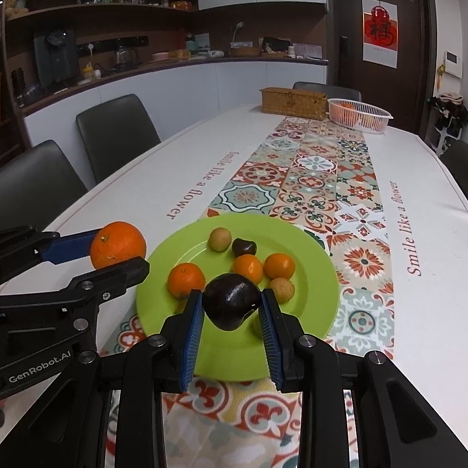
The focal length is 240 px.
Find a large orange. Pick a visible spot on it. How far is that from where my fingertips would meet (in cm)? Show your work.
Where the fingertips would meet: pixel (233, 297), depth: about 12.9 cm
Large orange: pixel (246, 264), depth: about 24.9 cm
Forward = object depth - fingertip depth = 24.9 - 12.9 = 12.0 cm
Right of the fingertips: about 1.4 cm
Down from the fingertips: about -0.2 cm
Distance = sqrt(forward^2 + right^2 + down^2) = sqrt(12.0^2 + 1.4^2 + (-0.2)^2) = 12.1 cm
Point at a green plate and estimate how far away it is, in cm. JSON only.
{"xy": [233, 355], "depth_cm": 19.1}
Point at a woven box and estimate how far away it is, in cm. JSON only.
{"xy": [278, 100], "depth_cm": 81.1}
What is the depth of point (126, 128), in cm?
93.5
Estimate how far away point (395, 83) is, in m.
1.449
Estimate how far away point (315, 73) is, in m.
1.403
